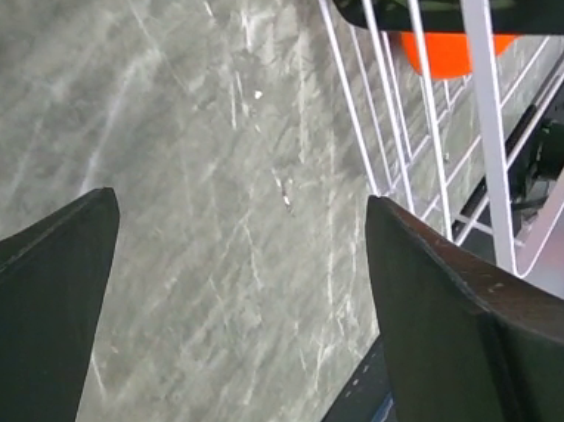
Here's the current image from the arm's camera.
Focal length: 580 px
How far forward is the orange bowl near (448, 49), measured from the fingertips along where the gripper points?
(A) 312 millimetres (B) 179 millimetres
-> (B) 179 millimetres
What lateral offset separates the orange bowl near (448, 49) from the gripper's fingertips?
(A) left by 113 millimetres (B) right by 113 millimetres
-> (B) right by 113 millimetres
